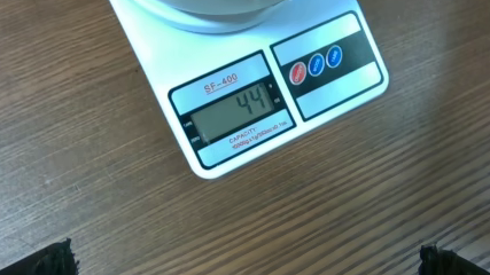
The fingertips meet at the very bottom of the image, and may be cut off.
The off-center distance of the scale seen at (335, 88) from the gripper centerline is 5 cm to the right.
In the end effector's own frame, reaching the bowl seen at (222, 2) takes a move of 2 cm to the left, 5 cm up and 11 cm forward.
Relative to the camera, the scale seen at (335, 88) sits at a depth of 25 cm.
